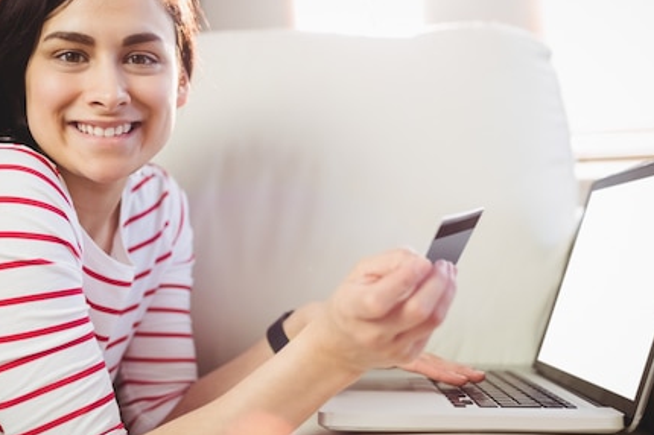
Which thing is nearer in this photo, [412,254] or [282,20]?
[412,254]

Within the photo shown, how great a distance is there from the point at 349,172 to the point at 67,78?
456 mm

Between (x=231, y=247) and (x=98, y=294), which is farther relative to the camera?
(x=231, y=247)

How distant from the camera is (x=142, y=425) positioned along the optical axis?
1086 mm

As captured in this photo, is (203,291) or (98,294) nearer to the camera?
(98,294)

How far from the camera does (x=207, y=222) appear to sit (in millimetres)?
1220

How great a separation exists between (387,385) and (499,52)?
569mm

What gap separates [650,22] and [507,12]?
0.50 metres

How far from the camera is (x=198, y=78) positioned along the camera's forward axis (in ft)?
4.08

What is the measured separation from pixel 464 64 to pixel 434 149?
0.15 metres

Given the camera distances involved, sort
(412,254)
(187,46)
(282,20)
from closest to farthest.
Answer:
(412,254) < (187,46) < (282,20)

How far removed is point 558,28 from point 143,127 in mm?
2246

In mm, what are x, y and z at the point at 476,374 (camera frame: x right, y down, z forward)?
(185, 195, 976)

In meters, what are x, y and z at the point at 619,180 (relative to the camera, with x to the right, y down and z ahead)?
(0.40, -0.05, 1.06)

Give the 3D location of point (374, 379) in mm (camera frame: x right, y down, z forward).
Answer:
(64, 216, 1050)

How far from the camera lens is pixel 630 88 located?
2.75m

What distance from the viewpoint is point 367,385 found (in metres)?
1.00

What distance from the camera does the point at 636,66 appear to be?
8.98 ft

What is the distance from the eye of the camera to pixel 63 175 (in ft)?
3.07

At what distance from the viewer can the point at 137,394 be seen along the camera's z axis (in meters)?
1.11

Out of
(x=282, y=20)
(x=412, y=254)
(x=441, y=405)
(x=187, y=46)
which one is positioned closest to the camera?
(x=412, y=254)

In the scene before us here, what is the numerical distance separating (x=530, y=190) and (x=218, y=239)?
476mm

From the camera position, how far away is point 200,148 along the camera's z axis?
1.23 meters
